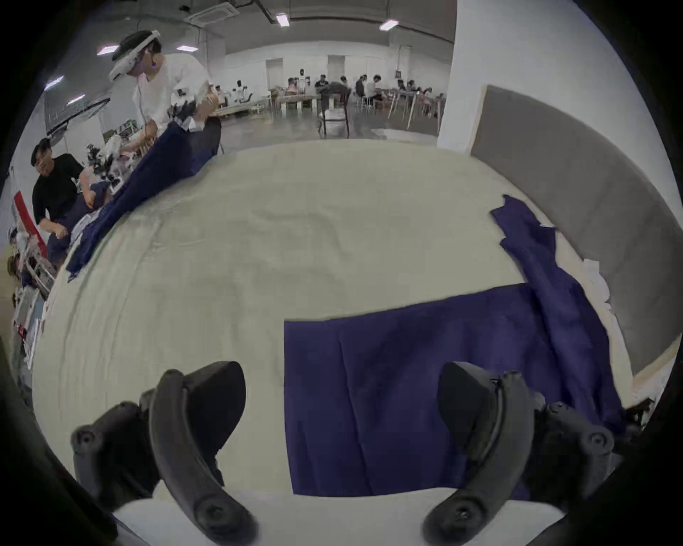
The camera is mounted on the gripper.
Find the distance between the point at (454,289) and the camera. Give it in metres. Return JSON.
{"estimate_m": 0.238}

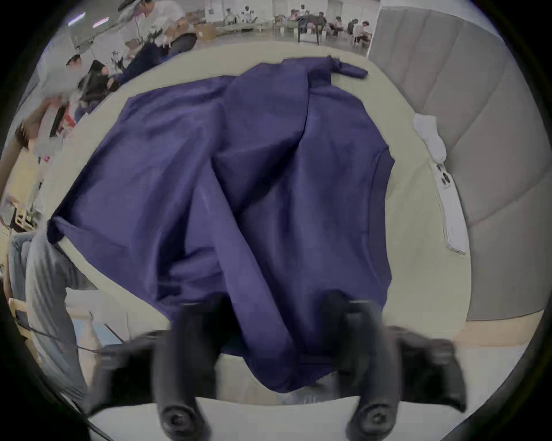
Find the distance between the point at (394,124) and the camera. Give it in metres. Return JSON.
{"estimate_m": 0.228}

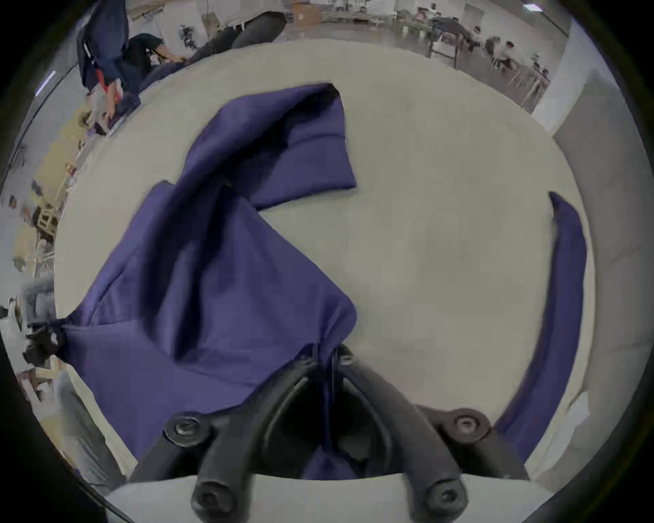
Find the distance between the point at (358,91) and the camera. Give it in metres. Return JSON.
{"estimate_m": 0.214}

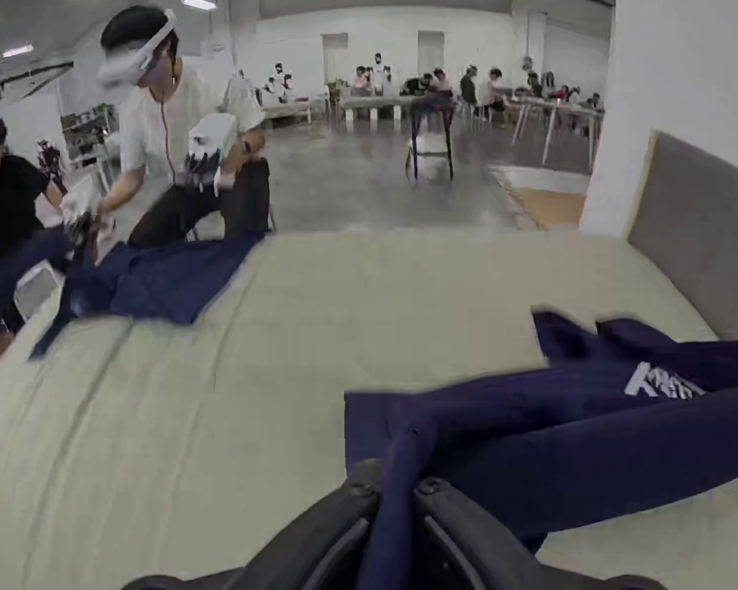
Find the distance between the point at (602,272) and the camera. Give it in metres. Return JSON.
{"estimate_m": 0.719}

